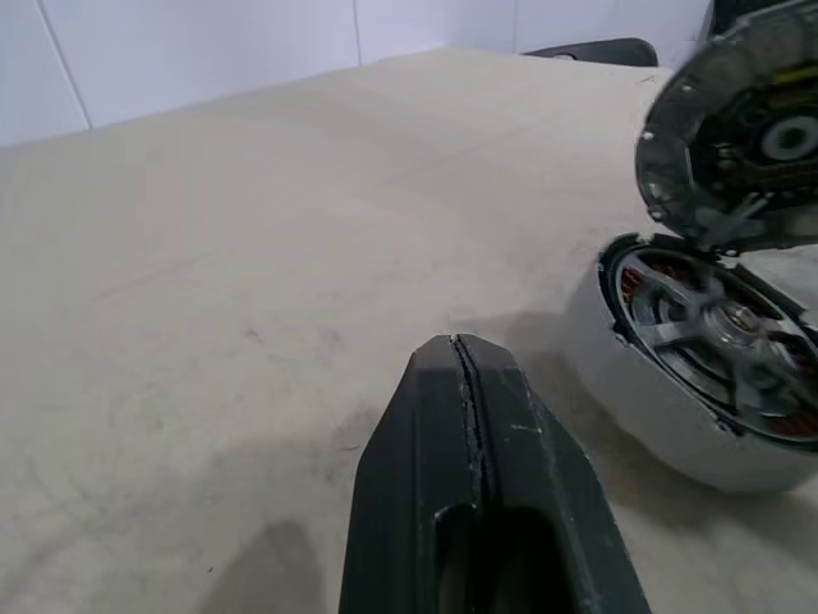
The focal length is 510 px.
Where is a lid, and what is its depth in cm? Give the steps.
Location: (729, 141)
Edges: (727, 33), (727, 252)
Span in pixels = 252 − 33 = 219 px
Actual span ≈ 7.1 cm
Distance from the camera = focal length × actual span / span in pixels = 510 × 7.1 / 219 = 16.5 cm
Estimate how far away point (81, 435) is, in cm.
17.4
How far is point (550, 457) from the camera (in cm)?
6.4
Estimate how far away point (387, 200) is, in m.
0.326
